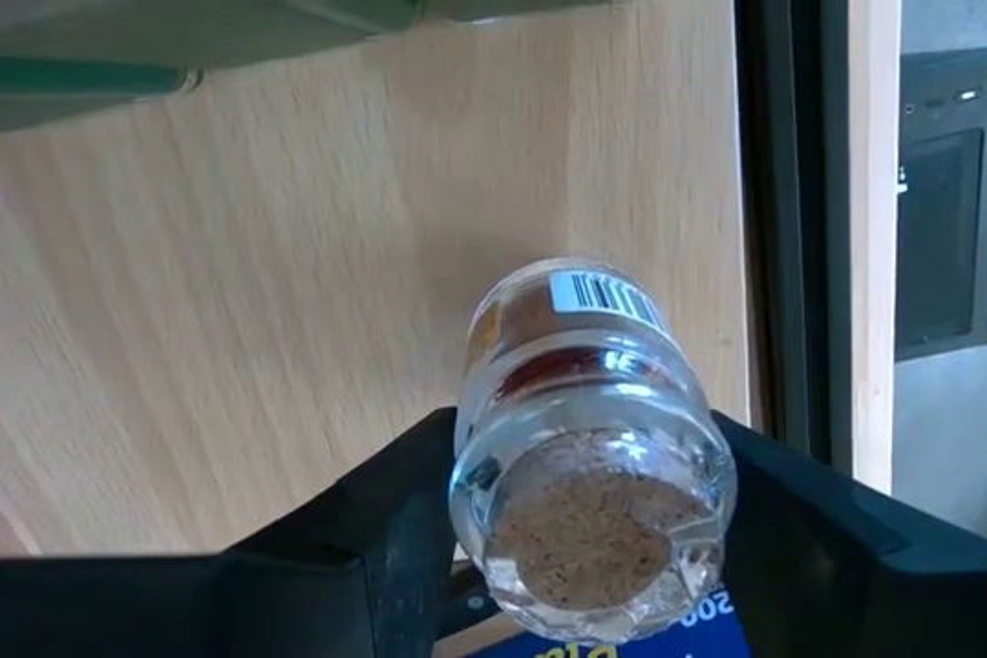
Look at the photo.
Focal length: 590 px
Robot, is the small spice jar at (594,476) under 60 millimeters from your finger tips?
Yes
